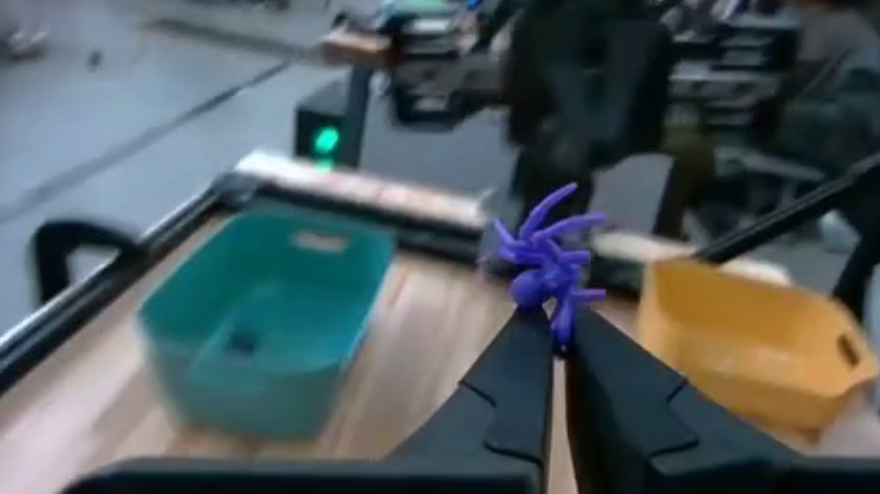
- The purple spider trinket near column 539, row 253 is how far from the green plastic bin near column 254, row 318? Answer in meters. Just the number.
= 0.495
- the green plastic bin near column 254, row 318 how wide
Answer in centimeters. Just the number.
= 16.1
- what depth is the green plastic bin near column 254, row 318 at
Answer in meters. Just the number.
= 0.547
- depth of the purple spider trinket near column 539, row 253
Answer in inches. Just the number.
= 4.4
